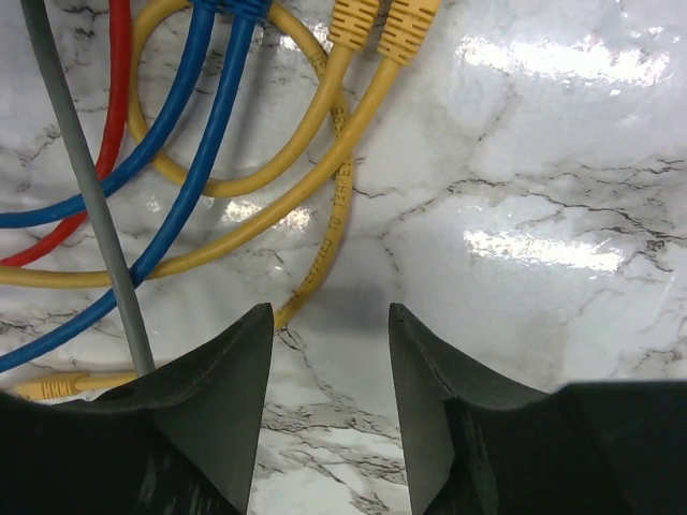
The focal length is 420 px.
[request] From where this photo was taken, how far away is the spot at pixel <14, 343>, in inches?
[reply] About 8 inches.
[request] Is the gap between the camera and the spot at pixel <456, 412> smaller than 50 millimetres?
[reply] No.
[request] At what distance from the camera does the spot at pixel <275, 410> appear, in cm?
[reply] About 19 centimetres.
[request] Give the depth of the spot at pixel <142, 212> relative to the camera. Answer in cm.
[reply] About 16 centimetres.
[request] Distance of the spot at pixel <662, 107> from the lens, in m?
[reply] About 0.13 metres.
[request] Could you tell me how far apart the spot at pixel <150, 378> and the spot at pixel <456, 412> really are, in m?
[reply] About 0.06 metres.
